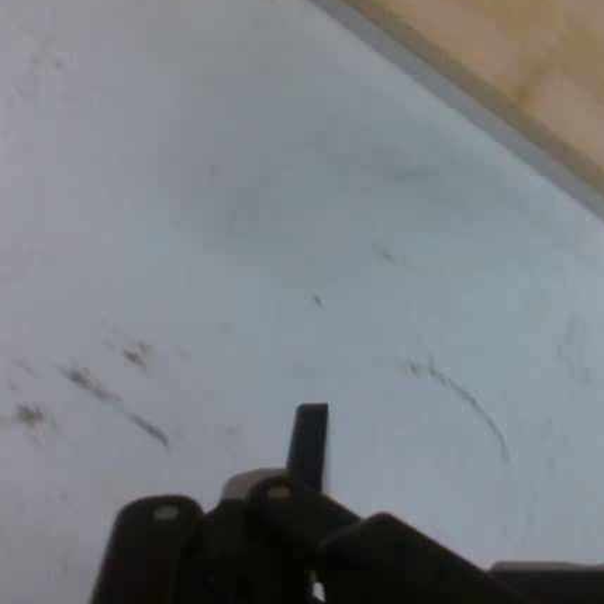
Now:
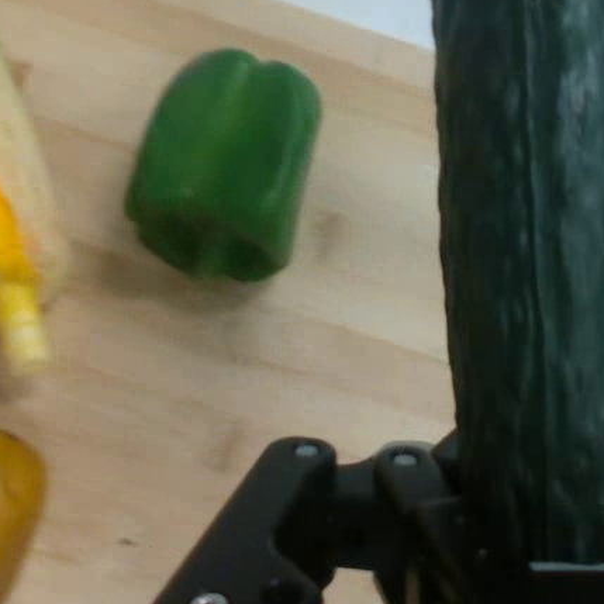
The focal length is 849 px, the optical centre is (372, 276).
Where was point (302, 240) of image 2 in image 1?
out of view
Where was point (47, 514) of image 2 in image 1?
out of view
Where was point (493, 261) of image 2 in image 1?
out of view
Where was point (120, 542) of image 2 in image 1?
out of view
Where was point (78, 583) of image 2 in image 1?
out of view
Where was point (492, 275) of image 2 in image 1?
out of view
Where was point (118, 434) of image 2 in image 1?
out of view
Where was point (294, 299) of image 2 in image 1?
out of view
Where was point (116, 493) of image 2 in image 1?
out of view
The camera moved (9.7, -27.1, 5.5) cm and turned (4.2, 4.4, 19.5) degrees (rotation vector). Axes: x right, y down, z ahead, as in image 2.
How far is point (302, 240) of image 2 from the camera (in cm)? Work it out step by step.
In image 1: out of view, so can't triangulate
Estimated depth ~ 36.8 cm
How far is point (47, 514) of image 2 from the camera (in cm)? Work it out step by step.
In image 1: out of view, so can't triangulate
Estimated depth ~ 33.3 cm
